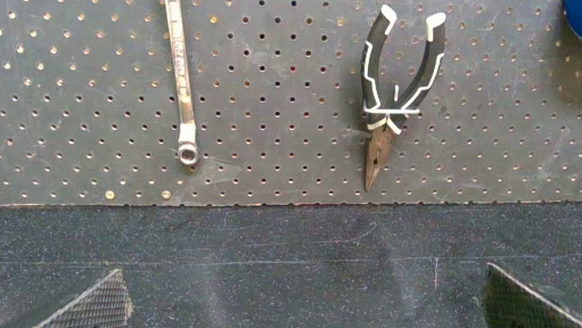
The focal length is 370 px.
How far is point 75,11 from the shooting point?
0.289 meters

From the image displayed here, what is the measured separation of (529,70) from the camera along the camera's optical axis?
319 millimetres

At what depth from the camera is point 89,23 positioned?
0.292m

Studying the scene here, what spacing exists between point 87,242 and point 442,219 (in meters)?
0.317

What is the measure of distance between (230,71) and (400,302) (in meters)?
0.226

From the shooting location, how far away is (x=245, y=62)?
309 millimetres

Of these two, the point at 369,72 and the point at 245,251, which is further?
the point at 245,251

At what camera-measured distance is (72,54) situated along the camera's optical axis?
30.0cm

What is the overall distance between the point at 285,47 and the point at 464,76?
0.523 ft

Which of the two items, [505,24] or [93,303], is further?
[505,24]

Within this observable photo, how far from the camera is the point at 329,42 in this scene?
0.306m

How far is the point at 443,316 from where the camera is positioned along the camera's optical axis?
0.262m

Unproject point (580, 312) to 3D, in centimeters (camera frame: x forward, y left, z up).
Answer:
(6.8, -5.4, -2.8)

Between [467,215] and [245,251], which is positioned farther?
[467,215]

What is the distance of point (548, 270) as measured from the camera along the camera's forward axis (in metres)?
0.298

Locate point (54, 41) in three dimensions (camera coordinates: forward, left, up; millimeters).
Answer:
(296, 191, 99)

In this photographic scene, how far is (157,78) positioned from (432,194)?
277 mm

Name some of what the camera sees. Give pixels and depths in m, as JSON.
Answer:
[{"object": "perforated pegboard", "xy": [55, 117], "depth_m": 0.319}]
